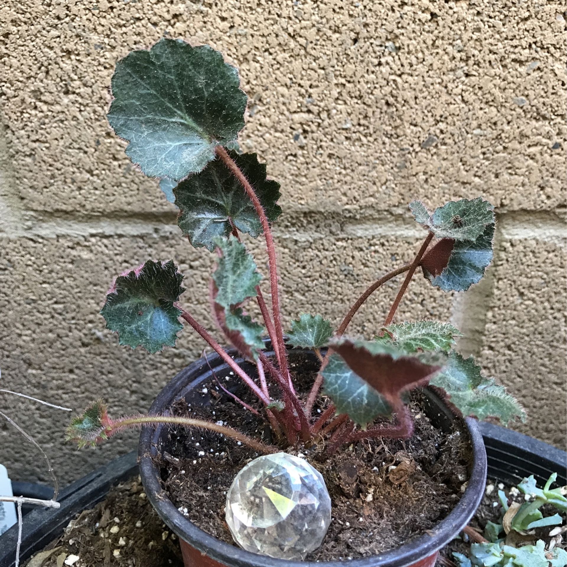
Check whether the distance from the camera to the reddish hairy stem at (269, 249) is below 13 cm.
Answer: no
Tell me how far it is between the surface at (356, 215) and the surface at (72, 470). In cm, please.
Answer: 20.2
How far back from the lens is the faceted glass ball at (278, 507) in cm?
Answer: 25.9
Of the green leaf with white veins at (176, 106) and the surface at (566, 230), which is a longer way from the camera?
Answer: surface at (566, 230)
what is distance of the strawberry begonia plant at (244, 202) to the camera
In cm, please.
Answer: 29.8
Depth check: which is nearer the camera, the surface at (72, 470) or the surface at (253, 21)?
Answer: surface at (253, 21)
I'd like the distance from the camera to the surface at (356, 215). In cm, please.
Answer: 37.5
